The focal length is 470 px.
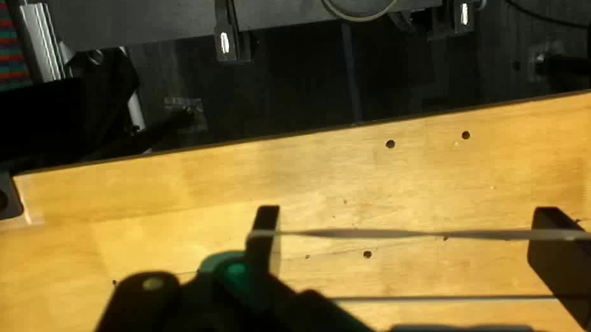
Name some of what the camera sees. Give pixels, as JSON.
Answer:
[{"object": "tape ring", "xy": [361, 17]}, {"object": "rubber band", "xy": [393, 234]}]

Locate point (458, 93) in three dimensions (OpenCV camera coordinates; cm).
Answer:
(44.5, -19.9, 125.8)

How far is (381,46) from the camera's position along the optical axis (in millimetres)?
1235

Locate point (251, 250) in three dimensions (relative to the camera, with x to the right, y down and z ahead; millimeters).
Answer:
(-12, 23, 128)

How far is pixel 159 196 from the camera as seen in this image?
0.537 m

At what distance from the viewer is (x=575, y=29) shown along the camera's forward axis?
3.908 ft

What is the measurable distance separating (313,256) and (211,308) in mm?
450

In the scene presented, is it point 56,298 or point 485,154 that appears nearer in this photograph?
point 485,154

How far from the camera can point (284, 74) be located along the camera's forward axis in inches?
50.03

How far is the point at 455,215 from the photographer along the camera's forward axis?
0.519m

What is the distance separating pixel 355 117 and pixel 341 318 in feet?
4.020

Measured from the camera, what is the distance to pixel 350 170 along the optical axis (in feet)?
1.681

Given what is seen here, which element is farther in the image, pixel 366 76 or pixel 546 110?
pixel 366 76

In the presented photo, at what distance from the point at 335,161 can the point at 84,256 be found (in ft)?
1.032

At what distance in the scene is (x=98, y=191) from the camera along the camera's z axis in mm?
540

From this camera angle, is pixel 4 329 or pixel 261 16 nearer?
pixel 261 16

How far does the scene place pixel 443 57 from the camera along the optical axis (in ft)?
4.049

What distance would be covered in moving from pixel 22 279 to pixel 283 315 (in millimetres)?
594
